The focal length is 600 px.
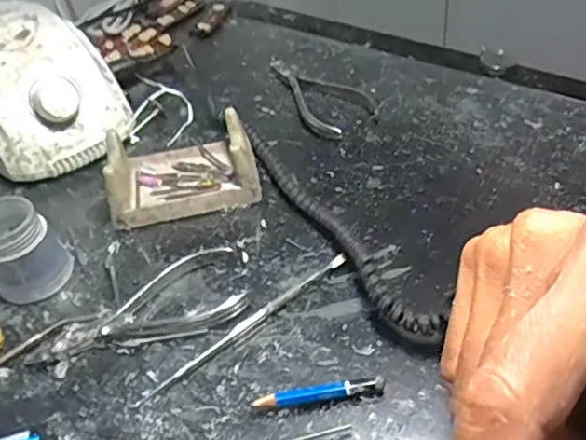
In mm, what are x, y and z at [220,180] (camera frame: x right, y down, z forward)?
(-49, -27, 417)

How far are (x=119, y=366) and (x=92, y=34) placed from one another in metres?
0.38

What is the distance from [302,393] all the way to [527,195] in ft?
0.68

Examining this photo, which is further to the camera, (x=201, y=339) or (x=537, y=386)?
(x=201, y=339)

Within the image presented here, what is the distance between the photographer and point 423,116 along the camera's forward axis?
466 mm

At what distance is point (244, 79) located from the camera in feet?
1.75

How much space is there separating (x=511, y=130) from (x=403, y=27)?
0.51 metres

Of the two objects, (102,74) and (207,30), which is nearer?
(102,74)

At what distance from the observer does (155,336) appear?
341 mm

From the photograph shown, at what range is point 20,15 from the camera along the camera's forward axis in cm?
46.4

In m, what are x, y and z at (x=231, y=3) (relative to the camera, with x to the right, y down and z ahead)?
(-0.064, -0.230, 0.646)

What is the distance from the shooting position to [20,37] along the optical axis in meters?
0.44

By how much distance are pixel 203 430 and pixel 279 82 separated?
1.033 ft

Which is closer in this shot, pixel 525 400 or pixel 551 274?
pixel 525 400

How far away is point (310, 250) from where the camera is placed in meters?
0.38

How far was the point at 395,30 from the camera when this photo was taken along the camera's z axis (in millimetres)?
909

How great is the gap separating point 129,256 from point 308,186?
0.13 metres

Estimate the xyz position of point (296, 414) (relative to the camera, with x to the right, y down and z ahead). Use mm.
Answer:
(2, 98, 300)

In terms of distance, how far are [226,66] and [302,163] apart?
0.524 ft

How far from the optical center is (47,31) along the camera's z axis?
451 mm

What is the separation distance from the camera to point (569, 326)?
110 millimetres

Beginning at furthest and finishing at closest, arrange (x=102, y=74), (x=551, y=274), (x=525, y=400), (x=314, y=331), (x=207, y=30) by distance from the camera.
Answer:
(x=207, y=30) → (x=102, y=74) → (x=314, y=331) → (x=551, y=274) → (x=525, y=400)

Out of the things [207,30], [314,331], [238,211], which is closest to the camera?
[314,331]
